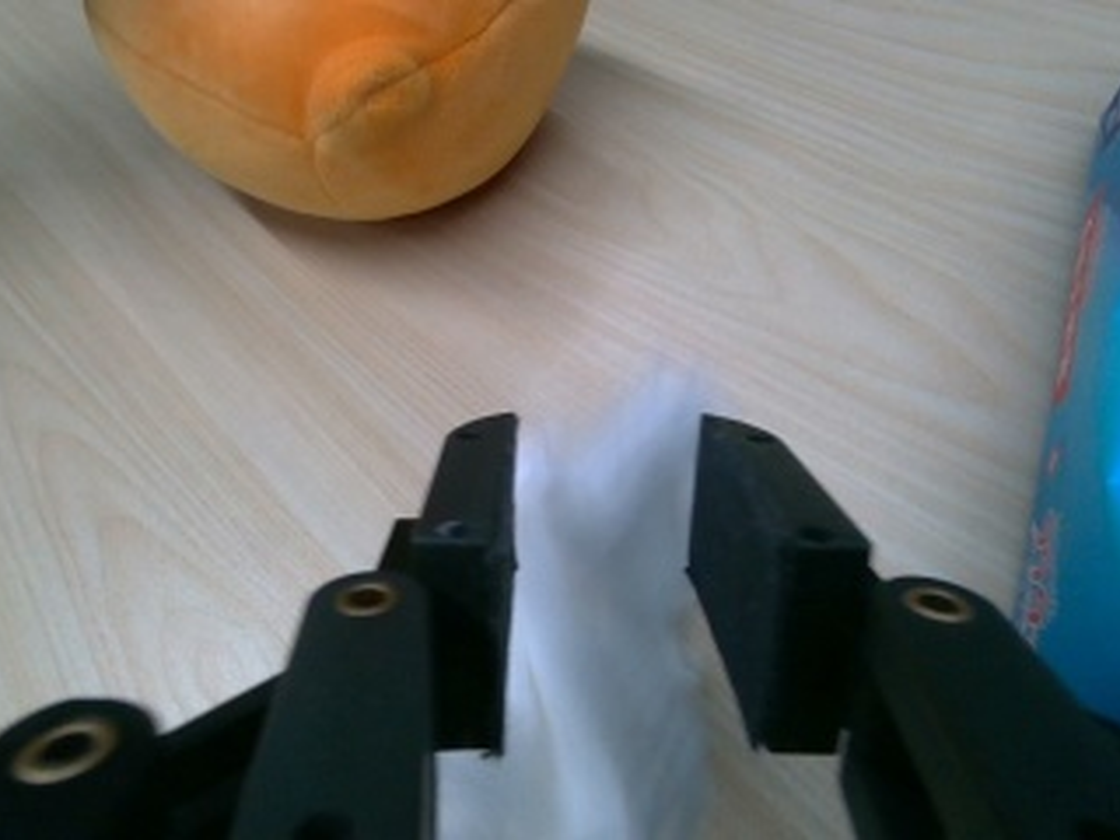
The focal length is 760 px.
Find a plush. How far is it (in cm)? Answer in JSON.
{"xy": [348, 106], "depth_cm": 18.9}
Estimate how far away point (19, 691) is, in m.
0.172
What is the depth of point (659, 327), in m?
0.201
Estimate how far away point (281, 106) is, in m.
0.191
